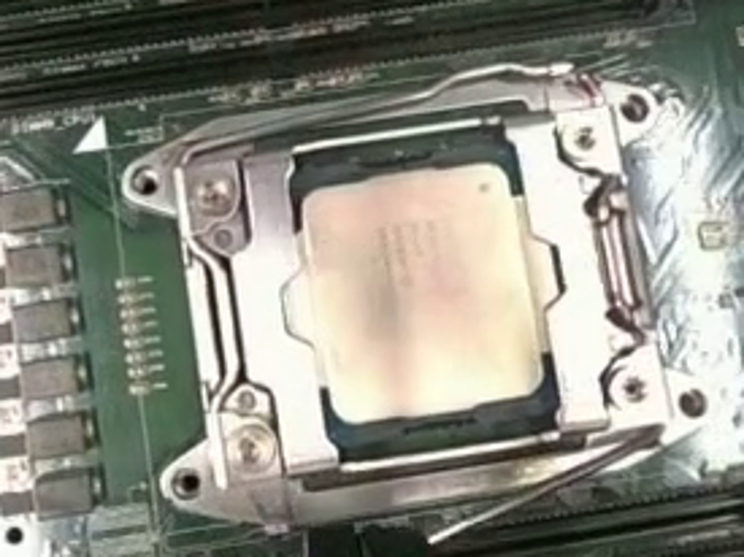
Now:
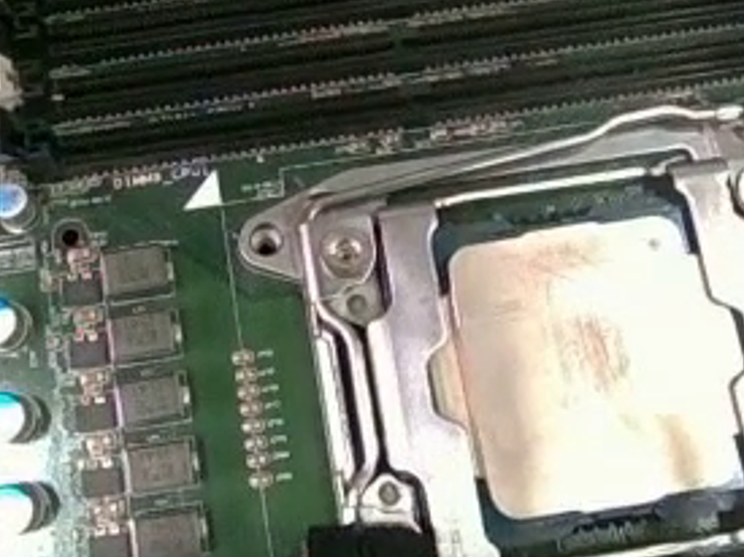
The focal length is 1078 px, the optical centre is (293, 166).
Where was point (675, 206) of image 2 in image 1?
[506, 153]
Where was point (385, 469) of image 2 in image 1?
[244, 380]
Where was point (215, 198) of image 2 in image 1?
[101, 142]
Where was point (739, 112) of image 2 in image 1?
[570, 68]
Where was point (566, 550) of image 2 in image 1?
[395, 448]
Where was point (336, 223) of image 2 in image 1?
[206, 166]
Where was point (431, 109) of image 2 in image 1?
[296, 63]
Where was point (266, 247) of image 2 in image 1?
[147, 187]
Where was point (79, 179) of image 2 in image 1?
out of view
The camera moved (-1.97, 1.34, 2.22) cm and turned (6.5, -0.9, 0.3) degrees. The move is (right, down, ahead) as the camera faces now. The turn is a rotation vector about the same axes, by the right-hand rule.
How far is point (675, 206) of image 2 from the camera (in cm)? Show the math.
Same point in image 1: (506, 153)
Lens distortion: small
Corrected for the turn = (506, 153) rotated by (-6.5, 0.9, -0.3) degrees = (525, 275)
Disparity in x = 525 - 675 = -150 px
Pixels from centre = 525 - 293 = 232 px
Depth = (focal length × move right - pixels from centre × move ahead) / disparity = (1078 × (-1.97) - 232 × 2.22) / (-150) = (-2123.66 - 515.04) / (-150) = -2638.7 / (-150) = 17.6 cm
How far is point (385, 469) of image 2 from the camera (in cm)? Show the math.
Same point in image 1: (244, 380)
Lens distortion: small
Corrected for the turn = (244, 380) rotated by (-6.5, 0.9, -0.3) degrees = (261, 511)
Disparity in x = 261 - 385 = -124 px
Pixels from centre = 261 - 293 = -32 px
Depth = (focal length × move right - pixels from centre × move ahead) / disparity = (1078 × (-1.97) - (-32) × 2.22) / (-124) = (-2123.66 - (-71.04)) / (-124) = -2052.62 / (-124) = 16.6 cm
